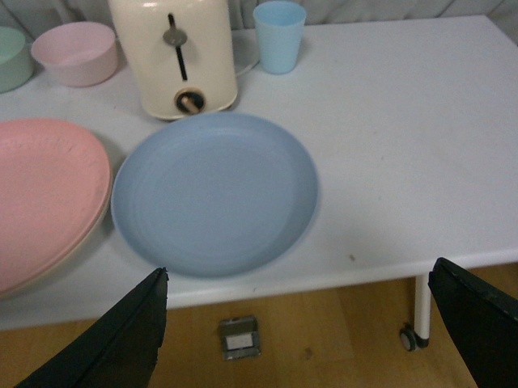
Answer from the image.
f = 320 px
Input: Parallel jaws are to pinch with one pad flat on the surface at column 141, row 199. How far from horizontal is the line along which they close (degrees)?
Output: 63
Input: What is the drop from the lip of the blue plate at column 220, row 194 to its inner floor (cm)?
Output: 2.4
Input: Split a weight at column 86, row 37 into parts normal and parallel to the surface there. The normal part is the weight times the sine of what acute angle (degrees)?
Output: 26
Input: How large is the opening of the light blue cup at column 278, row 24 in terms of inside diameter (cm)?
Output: 6.6
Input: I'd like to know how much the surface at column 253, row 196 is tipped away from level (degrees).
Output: 2
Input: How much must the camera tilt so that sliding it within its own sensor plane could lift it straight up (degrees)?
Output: 55
